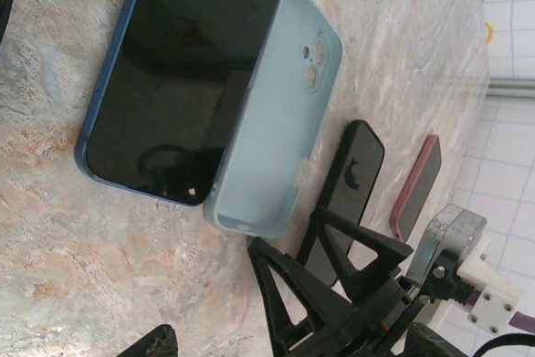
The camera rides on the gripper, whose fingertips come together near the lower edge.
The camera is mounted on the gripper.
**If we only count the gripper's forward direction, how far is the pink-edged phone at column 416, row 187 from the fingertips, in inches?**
14.7 in

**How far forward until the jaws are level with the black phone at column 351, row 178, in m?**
0.229 m

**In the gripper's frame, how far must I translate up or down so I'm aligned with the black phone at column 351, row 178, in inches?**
down 1.6 in

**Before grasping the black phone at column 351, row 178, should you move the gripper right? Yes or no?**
yes

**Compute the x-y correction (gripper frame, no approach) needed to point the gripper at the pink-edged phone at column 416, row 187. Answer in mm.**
right 171 mm; down 107 mm

